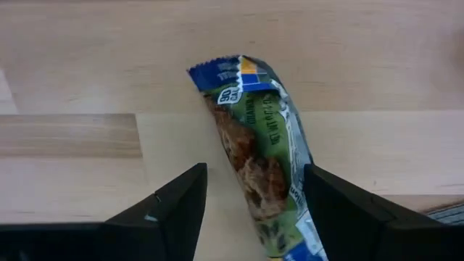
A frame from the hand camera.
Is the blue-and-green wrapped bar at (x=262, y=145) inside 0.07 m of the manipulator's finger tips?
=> yes
